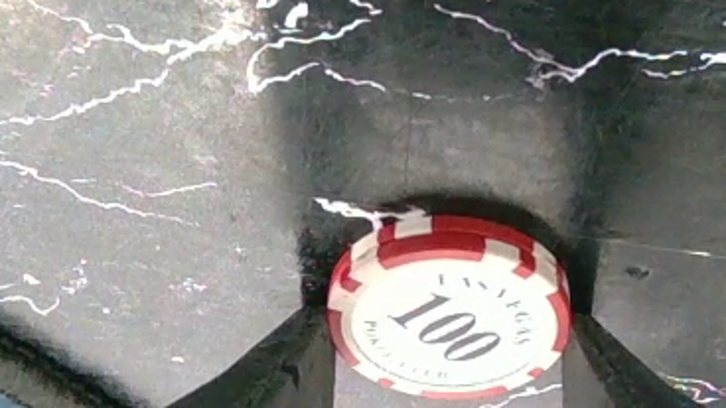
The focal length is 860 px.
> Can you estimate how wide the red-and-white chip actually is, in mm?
38 millimetres
